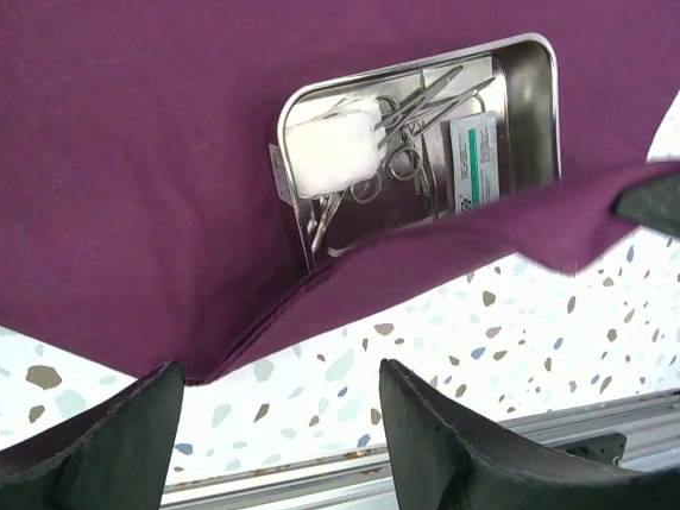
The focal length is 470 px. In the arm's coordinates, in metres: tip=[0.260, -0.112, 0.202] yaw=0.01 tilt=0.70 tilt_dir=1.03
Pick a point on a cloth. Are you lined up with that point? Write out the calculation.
Cloth: pixel (102, 214)
Where the gripper would land if it went straight down: (181, 258)
Error right in the image ≈ -0.047 m
Error up in the image ≈ 0.031 m
Image right, in the arm's axes = (cos(yaw), sin(yaw)) = (cos(0.01), sin(0.01)) = (1.000, 0.010)
Image up, in the arm's axes = (-sin(yaw), cos(yaw)) = (-0.010, 1.000)
Move = error right × image right + error up × image up = -0.047 × (1.000, 0.010) + 0.031 × (-0.010, 1.000) = (-0.047, 0.031) m
Target = tip + move = (0.260, -0.112) + (-0.047, 0.031) = (0.213, -0.081) m
Distance to move = √((-0.047)² + 0.031²) = 0.056 m
Lined up (within 0.02 m)? 0.056 ≥ 0.02, so no
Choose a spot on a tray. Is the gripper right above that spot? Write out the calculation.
Tray: pixel (522, 94)
Where the gripper would land if it went straight down: (181, 258)
Error right in the image ≈ 0.295 m
Error up in the image ≈ 0.123 m
Image right, in the arm's axes = (cos(yaw), sin(yaw)) = (cos(0.01), sin(0.01)) = (1.000, 0.010)
Image up, in the arm's axes = (-sin(yaw), cos(yaw)) = (-0.010, 1.000)
Move = error right × image right + error up × image up = 0.295 × (1.000, 0.010) + 0.123 × (-0.010, 1.000) = (0.294, 0.126) m
Target = tip + move = (0.260, -0.112) + (0.294, 0.126) = (0.554, 0.014) m
Distance to move = √(0.294² + 0.126²) = 0.320 m
Lined up (within 0.02 m)? 0.320 ≥ 0.02, so no
